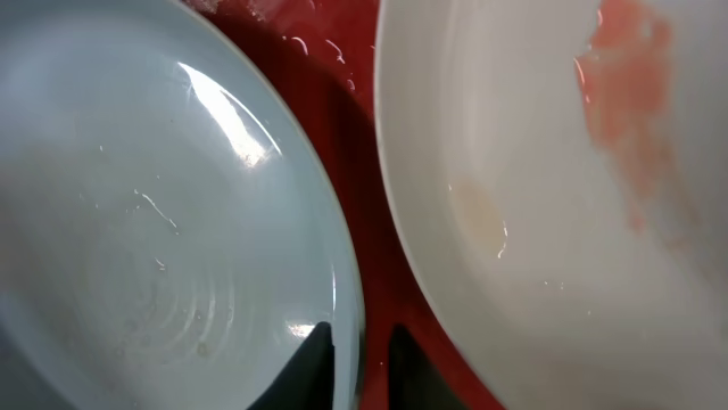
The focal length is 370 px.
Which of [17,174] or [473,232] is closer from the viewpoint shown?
[473,232]

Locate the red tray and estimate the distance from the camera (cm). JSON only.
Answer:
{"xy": [354, 136], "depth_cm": 9.9}

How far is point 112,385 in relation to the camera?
0.14 meters

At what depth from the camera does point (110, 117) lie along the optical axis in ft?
0.38

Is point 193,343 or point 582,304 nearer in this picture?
point 582,304

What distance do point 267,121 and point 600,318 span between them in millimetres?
99

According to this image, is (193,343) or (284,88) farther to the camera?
(193,343)

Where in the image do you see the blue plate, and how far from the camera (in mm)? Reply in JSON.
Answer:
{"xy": [149, 228], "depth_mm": 121}

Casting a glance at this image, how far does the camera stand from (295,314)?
0.356 ft

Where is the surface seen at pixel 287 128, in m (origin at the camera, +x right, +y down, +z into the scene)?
(-0.019, -0.020, 0.096)

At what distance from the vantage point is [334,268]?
101 mm

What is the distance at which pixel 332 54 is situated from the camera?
98 millimetres

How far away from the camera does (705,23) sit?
7.7 centimetres

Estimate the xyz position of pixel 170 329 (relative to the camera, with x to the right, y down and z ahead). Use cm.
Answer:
(-6.6, 4.3, 12.6)

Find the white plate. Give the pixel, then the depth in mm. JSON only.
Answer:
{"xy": [546, 228], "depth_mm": 90}

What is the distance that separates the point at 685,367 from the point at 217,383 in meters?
0.14

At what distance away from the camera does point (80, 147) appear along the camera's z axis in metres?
0.12

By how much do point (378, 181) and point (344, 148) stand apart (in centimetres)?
1.3

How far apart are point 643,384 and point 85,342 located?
18.2 cm

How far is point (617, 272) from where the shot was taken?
90mm
